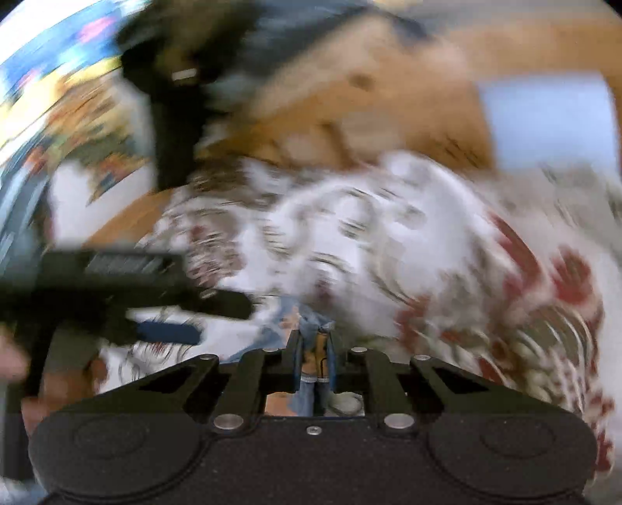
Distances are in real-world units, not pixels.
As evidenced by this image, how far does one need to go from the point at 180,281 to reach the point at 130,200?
0.812 meters

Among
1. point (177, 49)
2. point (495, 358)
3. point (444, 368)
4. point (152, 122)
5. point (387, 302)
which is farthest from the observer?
point (152, 122)

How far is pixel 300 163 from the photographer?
1.786 feet

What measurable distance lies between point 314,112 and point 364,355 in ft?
1.420

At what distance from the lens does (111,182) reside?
0.707 metres

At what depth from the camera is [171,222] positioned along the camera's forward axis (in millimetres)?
549

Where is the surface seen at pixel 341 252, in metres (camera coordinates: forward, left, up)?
(0.230, -0.022, 0.012)

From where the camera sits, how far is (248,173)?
62.6 centimetres

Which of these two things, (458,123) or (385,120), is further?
(385,120)

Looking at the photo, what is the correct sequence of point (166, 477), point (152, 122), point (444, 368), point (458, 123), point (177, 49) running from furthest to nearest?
point (152, 122)
point (177, 49)
point (458, 123)
point (444, 368)
point (166, 477)

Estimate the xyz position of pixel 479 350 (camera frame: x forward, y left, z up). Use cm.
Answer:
(11.8, -7.8, -3.9)

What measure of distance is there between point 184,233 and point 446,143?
0.450 metres

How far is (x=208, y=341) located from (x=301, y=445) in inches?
10.60

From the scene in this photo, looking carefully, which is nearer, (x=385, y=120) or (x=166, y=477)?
(x=166, y=477)

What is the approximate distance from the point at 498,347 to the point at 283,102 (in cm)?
51.3

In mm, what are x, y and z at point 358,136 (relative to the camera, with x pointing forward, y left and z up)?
(412, -67, 202)

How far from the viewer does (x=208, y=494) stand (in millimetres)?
35

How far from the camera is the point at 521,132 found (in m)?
0.216

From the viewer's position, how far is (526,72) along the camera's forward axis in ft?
0.551

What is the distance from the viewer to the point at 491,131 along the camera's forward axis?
9.51 inches

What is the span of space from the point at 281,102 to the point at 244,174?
209mm

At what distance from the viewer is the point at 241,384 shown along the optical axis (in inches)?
2.76

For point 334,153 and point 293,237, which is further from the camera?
point 334,153
